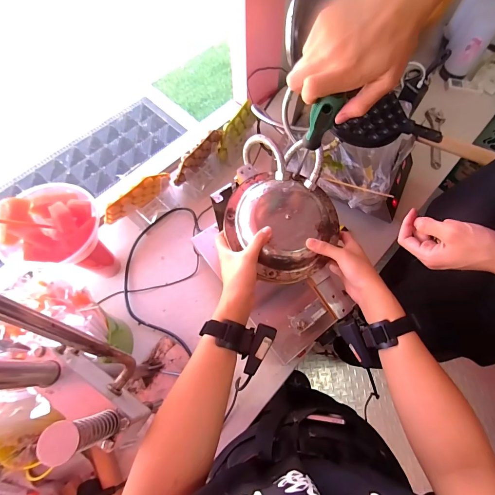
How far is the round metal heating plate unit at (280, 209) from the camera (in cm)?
47.8
